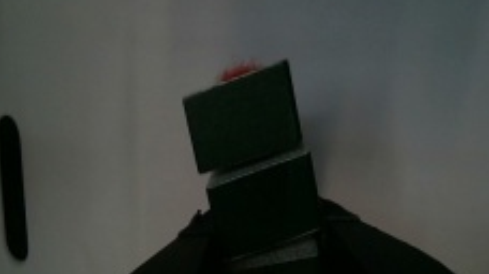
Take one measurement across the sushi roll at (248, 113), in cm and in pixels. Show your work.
Actual size ≈ 3.1 cm
Edges: (190, 128), (294, 102)
Apparent size = √((294 - 190)² + (128 - 102)²) = 107 px
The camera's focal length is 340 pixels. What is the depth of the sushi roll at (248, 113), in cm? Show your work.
Distance from the camera = focal length · actual size / apparent size = 340 · 3.1 / 107 = 9.9 cm
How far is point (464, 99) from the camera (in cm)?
15.2
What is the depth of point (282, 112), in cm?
9.8
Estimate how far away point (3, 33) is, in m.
0.211
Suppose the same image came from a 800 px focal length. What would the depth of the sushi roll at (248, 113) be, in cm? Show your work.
Distance from the camera = focal length · actual size / apparent size = 800 · 3.1 / 107 = 23.2 cm
